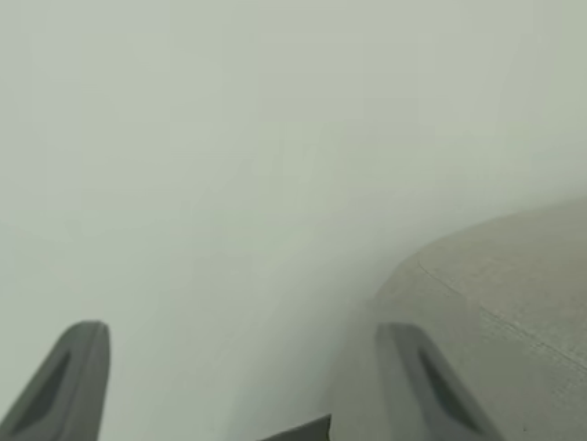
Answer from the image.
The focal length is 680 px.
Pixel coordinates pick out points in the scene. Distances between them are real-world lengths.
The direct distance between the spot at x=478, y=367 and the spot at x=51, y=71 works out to 36 cm.
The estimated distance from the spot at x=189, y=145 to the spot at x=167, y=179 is 3 cm.
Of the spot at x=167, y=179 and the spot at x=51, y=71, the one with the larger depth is the spot at x=167, y=179.
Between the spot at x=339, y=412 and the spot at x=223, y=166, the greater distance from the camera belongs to the spot at x=339, y=412.
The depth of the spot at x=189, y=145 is 53 cm.
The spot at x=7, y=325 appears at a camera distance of 50 cm.
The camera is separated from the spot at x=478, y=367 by 49 cm.
